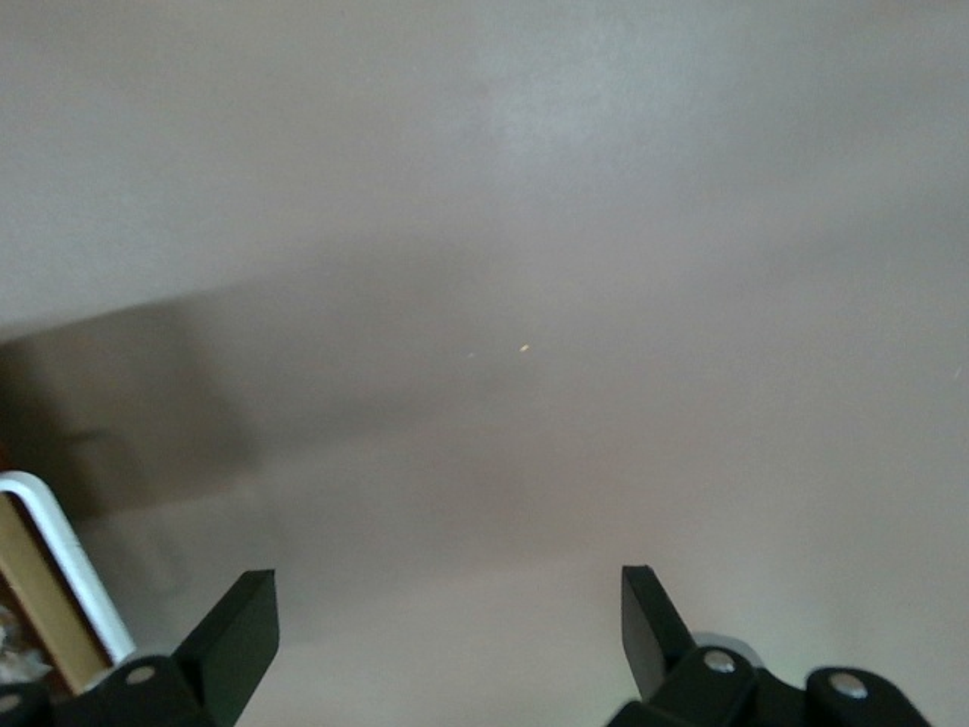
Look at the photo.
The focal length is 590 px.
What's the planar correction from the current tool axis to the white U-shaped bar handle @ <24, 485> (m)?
It's 0.268 m left and 0.034 m down in the gripper's frame.
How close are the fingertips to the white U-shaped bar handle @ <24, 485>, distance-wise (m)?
0.329 m away.
